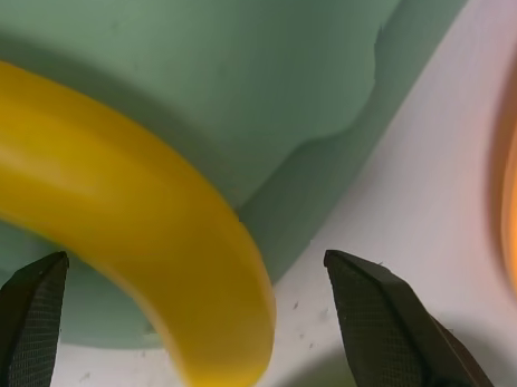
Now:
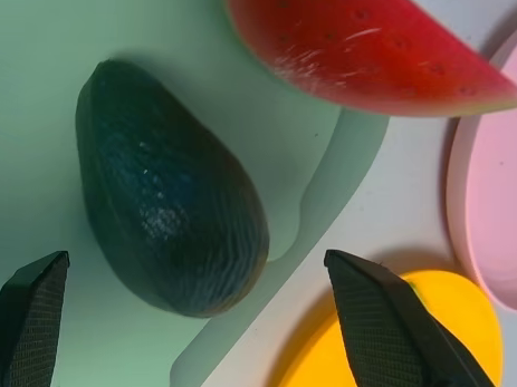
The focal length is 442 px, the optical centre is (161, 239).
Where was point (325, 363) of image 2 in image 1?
out of view
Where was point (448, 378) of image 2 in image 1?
on the gripper
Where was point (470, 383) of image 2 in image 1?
on the gripper
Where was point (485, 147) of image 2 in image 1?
out of view
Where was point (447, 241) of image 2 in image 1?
out of view
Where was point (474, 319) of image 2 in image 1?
out of view
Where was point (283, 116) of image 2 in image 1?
out of view
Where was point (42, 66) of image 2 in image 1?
out of view
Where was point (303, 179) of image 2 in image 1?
out of view
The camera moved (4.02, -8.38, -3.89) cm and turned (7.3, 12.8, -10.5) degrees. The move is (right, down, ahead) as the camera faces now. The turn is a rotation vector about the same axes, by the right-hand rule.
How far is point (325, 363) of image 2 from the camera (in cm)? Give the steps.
Match in image 1: out of view, so can't triangulate
Estimated depth ~ 23.1 cm
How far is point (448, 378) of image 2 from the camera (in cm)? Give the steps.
Match in image 1: it moves with the camera, so can't triangulate
Estimated depth ~ 7.6 cm
